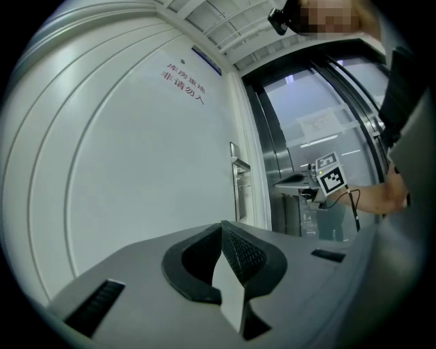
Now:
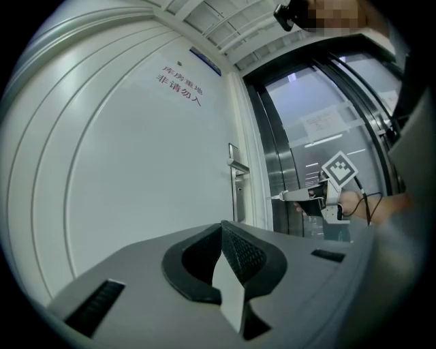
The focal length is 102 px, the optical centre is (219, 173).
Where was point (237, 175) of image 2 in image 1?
[239, 173]
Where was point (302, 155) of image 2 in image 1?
[299, 154]
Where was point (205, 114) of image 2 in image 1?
[207, 112]
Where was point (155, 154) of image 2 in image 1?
[161, 151]
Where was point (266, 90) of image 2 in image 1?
[264, 91]
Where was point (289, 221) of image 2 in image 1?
[287, 220]
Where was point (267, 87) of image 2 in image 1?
[265, 88]
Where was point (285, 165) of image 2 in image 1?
[282, 165]
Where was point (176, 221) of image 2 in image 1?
[183, 218]
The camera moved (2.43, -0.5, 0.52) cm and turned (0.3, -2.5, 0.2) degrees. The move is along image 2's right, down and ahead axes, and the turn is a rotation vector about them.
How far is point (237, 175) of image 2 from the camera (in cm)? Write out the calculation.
Same point in image 1: (239, 173)
Lens distortion: small
Without the rotation = (239, 173) rotated by (-0.3, 2.5, -0.2) degrees = (244, 173)
Parallax in x = 244 - 237 = 7 px, too small to triangulate
Estimated depth ≈ 41.5 cm
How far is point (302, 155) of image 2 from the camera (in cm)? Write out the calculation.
Same point in image 1: (299, 154)
Lens distortion: too large to triangulate
Estimated depth ≈ 65.2 cm
